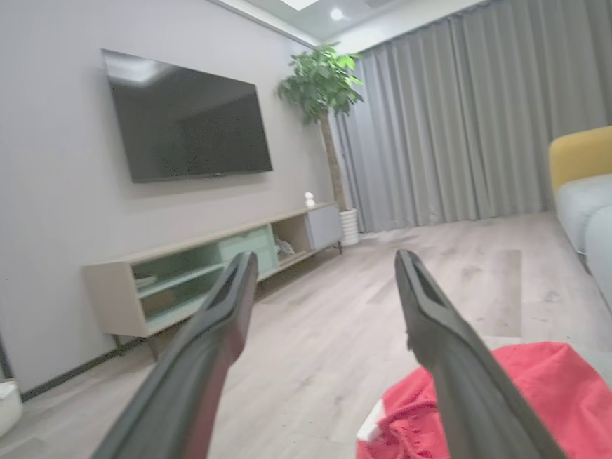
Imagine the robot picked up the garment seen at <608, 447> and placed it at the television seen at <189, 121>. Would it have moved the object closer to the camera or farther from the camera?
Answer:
Farther.
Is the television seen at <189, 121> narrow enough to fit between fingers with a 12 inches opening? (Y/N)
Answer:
N.
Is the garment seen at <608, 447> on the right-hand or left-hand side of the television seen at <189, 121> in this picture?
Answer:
Right.
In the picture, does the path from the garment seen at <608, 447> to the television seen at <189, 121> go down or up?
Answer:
Up.
